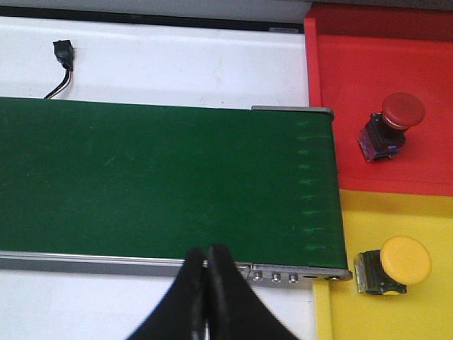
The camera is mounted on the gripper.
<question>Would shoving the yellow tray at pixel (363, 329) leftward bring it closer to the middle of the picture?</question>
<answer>Yes</answer>
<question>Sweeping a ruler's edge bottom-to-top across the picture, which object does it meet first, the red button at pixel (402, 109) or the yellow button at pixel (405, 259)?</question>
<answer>The yellow button</answer>
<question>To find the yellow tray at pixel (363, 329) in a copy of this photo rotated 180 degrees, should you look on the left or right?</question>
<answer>Left</answer>
